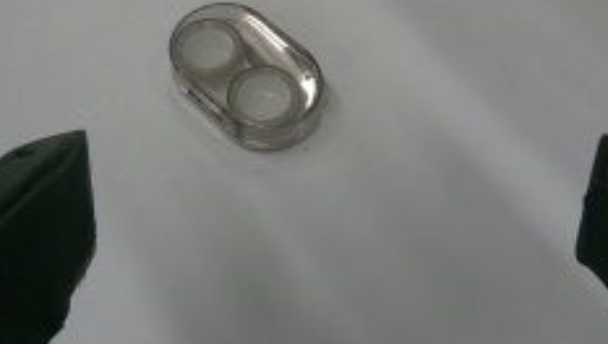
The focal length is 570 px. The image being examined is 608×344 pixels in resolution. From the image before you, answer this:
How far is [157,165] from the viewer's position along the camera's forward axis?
206 millimetres

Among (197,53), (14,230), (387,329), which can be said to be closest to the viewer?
(14,230)

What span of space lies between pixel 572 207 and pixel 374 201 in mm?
71

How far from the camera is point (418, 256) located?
197 mm

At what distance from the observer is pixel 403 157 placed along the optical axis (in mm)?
212

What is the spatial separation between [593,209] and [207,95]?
141 mm

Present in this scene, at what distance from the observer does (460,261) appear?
197 millimetres

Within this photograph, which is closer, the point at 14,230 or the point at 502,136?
the point at 14,230

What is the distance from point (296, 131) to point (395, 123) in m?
0.041

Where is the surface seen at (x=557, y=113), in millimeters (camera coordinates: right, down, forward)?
(98, -23, 223)

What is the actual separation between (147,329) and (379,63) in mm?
133

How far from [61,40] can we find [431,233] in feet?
0.543

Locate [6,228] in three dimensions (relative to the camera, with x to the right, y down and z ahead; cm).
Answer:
(-3.5, 0.7, 6.6)

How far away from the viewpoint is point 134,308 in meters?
0.185

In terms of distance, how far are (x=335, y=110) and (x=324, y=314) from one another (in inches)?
3.02

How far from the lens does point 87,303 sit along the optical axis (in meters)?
0.185

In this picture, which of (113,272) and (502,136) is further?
(502,136)

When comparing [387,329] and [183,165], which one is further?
[183,165]

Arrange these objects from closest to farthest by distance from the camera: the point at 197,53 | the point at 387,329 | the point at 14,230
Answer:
the point at 14,230, the point at 387,329, the point at 197,53

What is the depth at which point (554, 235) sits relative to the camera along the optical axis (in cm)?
20.2

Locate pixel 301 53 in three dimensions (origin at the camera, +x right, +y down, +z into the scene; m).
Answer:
(-0.001, -0.045, 0.210)

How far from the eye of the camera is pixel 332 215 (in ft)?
0.663

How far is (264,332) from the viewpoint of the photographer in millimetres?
184
